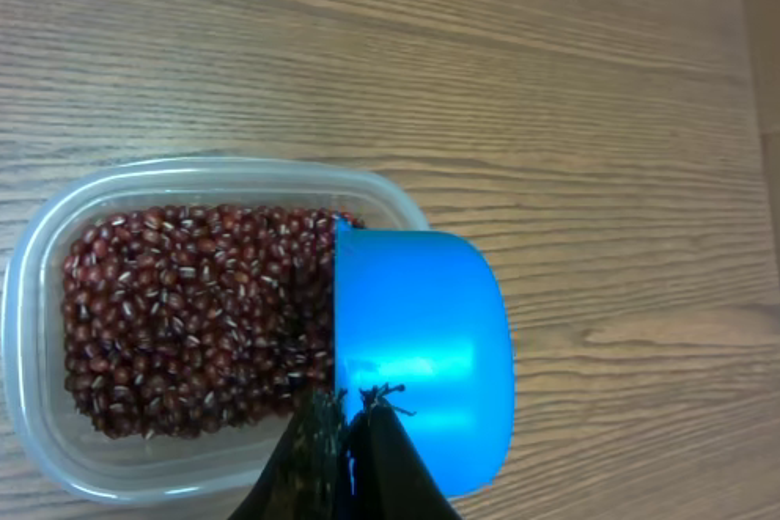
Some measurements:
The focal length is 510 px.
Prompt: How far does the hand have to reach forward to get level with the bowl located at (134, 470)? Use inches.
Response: about 2.0 in

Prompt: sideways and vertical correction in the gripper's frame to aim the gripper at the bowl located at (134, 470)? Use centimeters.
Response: left by 7.7 cm; down by 7.4 cm

